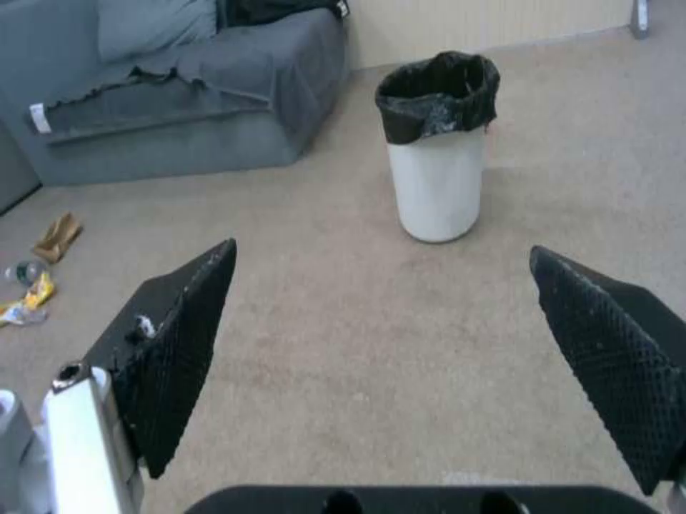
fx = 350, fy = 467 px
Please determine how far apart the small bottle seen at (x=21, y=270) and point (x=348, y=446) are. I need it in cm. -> 122.4 cm
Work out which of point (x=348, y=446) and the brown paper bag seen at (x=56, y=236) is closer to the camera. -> Point (x=348, y=446)
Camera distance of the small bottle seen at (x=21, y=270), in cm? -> 113.0 cm
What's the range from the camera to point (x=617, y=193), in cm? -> 77.2 cm
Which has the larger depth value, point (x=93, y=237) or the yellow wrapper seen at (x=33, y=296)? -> Point (x=93, y=237)
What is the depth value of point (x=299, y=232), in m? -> 0.952 m
